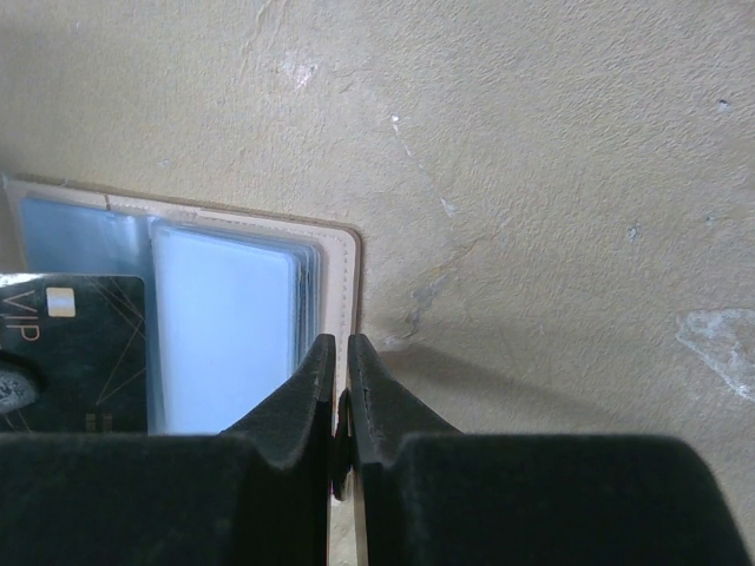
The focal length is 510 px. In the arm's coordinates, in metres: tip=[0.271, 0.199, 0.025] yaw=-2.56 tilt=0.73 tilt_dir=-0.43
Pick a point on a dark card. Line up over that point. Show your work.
Dark card: at (60, 318)
Spot straight below the gripper: (363, 326)
Offset right in the picture: about -0.106 m
Offset up in the picture: about -0.005 m
Picture right, in the arm's axes = (cos(yaw), sin(yaw)) = (cos(-2.56), sin(-2.56)) = (-0.836, -0.549)
Picture up, in the arm's axes = (-sin(yaw), cos(yaw)) = (0.549, -0.836)
Move = offset right * picture right + offset up * picture up = -0.106 * (-0.836, -0.549) + (-0.005) * (0.549, -0.836) = (0.086, 0.062) m
New position = tip + move = (0.271, 0.199) + (0.086, 0.062) = (0.357, 0.261) m
Distance to move = sqrt(0.086^2 + 0.062^2) = 0.106 m
Lined up to begin with (within 0.02 m)? 0.106 >= 0.02, so no
